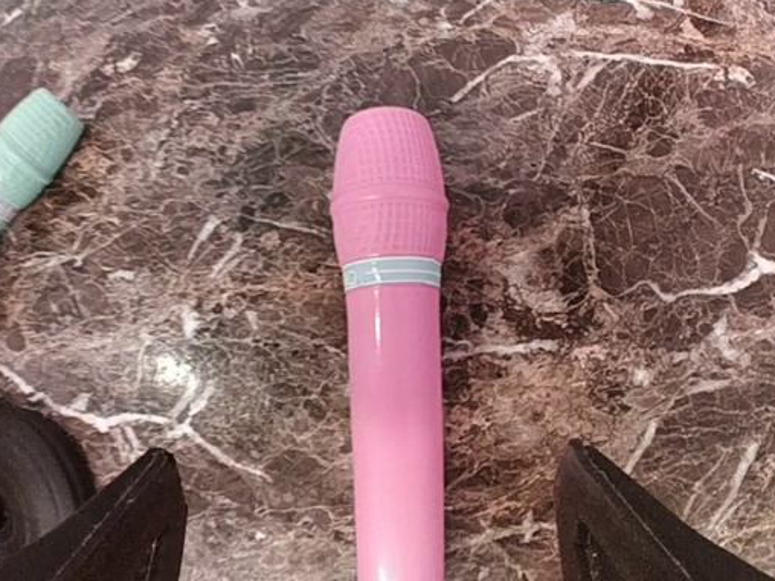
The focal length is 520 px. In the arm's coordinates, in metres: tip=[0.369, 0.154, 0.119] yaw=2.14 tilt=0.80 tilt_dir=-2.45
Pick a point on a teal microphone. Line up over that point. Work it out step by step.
Teal microphone: pixel (25, 153)
Where the gripper would land: (401, 446)
Error right in the image ≈ -0.191 m
Error up in the image ≈ 0.128 m
Image right, in the arm's axes = (cos(yaw), sin(yaw)) = (cos(2.14), sin(2.14)) = (-0.539, 0.842)
Image up, in the arm's axes = (-sin(yaw), cos(yaw)) = (-0.842, -0.539)
Move = error right * image right + error up * image up = -0.191 * (-0.539, 0.842) + 0.128 * (-0.842, -0.539) = (-0.005, -0.230) m
New position = tip + move = (0.369, 0.154) + (-0.005, -0.230) = (0.364, -0.076) m
Distance to move = sqrt((-0.005)^2 + (-0.230)^2) = 0.230 m
Lined up to begin with (within 0.02 m)? 0.230 >= 0.02, so no
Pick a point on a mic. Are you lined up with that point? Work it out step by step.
Mic: pixel (388, 185)
Where the gripper would land: (401, 446)
Error right in the image ≈ -0.002 m
Error up in the image ≈ 0.090 m
Image right, in the arm's axes = (cos(yaw), sin(yaw)) = (cos(2.14), sin(2.14)) = (-0.539, 0.842)
Image up, in the arm's axes = (-sin(yaw), cos(yaw)) = (-0.842, -0.539)
Move = error right * image right + error up * image up = -0.002 * (-0.539, 0.842) + 0.090 * (-0.842, -0.539) = (-0.075, -0.050) m
New position = tip + move = (0.369, 0.154) + (-0.075, -0.050) = (0.294, 0.104) m
Distance to move = sqrt((-0.075)^2 + (-0.050)^2) = 0.090 m
Lined up (within 0.02 m)? 0.090 >= 0.02, so no
